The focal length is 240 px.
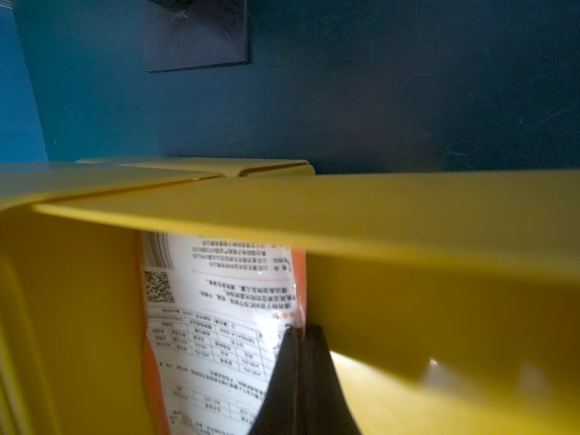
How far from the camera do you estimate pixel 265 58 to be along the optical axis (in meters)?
0.176

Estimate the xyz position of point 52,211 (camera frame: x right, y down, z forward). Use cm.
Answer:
(-6.3, -0.1, 6.5)

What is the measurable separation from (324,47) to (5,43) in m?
0.674

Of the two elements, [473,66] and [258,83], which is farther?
[258,83]

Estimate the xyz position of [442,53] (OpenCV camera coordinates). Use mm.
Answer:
(77, -78, 121)

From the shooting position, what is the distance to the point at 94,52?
1.022 feet

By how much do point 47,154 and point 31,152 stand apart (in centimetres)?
2.5

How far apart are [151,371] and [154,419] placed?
0.087 ft

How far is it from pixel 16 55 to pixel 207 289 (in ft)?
2.280

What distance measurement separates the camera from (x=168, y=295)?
0.364 feet

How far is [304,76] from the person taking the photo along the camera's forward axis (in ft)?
0.533

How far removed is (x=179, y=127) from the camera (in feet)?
0.804

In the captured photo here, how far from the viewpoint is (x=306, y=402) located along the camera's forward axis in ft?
0.209

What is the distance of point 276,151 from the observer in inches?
7.40

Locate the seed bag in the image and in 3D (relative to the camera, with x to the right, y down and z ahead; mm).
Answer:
[208,320], at (-35, 41, 106)

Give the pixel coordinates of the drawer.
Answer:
[434,233]

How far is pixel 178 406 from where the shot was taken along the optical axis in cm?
12.3

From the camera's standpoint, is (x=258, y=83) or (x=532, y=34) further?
(x=258, y=83)

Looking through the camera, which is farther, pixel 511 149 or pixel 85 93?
pixel 85 93
